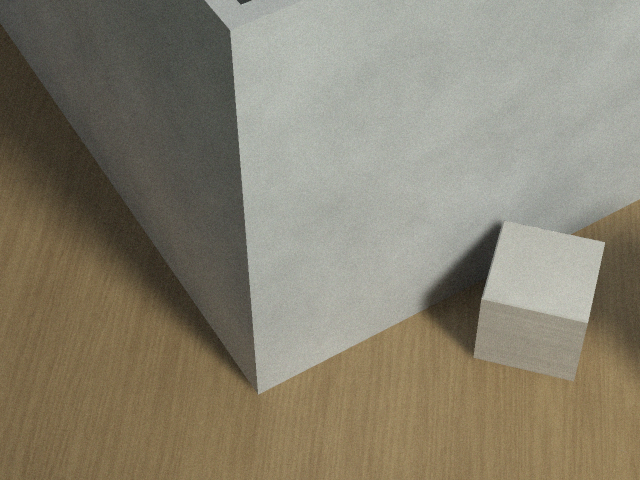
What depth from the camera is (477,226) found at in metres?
0.64

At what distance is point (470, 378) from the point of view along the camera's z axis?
638 mm

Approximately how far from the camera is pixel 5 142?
73.4 centimetres

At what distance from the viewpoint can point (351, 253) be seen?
595 mm

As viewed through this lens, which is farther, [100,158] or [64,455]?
[100,158]

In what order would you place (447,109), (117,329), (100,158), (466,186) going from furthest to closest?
1. (100,158)
2. (117,329)
3. (466,186)
4. (447,109)

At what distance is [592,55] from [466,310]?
5.49 inches

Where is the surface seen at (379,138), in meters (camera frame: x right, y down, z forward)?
(0.023, -0.040, 0.550)

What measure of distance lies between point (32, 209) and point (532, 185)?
25.0 centimetres

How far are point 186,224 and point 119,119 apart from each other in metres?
0.07

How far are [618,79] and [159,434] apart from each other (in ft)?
0.84

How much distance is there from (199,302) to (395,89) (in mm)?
174

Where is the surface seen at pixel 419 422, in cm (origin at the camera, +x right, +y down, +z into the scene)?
(4.4, 8.1, 62.3)

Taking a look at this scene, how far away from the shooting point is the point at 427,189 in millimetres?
593

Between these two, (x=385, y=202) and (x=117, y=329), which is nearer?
(x=385, y=202)

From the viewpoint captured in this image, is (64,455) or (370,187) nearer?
(370,187)

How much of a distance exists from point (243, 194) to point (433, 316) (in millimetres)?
165

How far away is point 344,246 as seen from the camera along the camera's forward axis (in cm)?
58.9

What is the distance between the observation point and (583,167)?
65.3 centimetres

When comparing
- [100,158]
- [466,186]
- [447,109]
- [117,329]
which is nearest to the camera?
[447,109]

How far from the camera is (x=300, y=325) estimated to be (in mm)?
613

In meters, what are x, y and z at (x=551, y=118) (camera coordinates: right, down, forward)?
(0.101, -0.053, 0.608)

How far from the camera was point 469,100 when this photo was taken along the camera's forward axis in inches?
22.26
